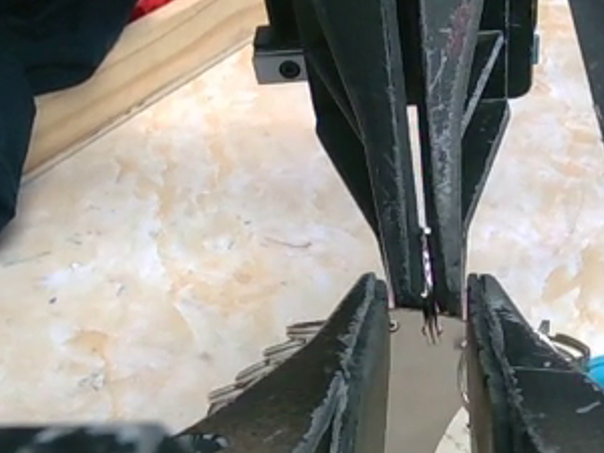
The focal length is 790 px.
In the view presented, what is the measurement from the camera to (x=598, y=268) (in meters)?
0.405

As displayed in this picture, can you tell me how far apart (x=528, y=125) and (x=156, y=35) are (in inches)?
10.04

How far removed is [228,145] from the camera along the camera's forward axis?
517mm

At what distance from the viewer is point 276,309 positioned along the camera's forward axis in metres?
0.409

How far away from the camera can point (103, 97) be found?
0.524m

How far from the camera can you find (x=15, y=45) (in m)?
0.481

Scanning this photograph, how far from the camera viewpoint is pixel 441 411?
353 millimetres

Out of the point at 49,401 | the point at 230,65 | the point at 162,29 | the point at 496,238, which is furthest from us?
the point at 230,65

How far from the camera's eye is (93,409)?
1.234ft

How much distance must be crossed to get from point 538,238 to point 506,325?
0.331 meters

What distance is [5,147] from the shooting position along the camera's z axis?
0.445 meters

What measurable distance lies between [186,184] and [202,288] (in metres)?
0.090

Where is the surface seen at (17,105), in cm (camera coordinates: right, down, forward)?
(-15.5, -6.7, 46.0)

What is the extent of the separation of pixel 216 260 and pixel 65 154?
0.474 feet

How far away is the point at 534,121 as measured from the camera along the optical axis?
1.665 feet

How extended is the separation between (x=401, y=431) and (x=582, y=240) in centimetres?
15.7

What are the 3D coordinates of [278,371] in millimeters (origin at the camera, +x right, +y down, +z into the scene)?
(-3, 18, 101)

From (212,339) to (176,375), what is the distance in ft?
0.082

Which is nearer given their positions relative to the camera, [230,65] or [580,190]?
[580,190]

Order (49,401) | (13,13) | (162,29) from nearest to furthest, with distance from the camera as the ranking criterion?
(49,401)
(13,13)
(162,29)

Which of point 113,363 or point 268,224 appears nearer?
point 113,363

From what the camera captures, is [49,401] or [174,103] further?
[174,103]

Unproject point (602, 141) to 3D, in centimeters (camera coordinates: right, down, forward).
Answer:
(20.0, -5.6, 50.1)
